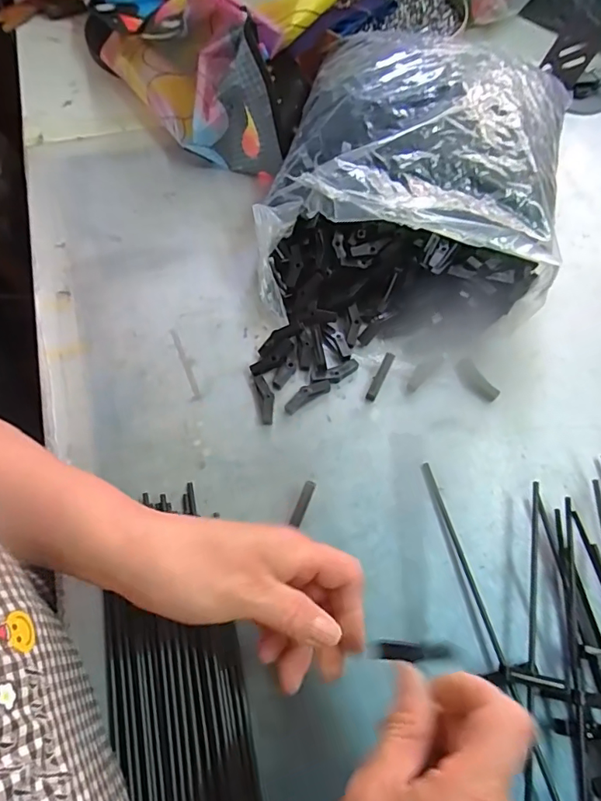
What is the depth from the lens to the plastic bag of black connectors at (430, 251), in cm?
40.9
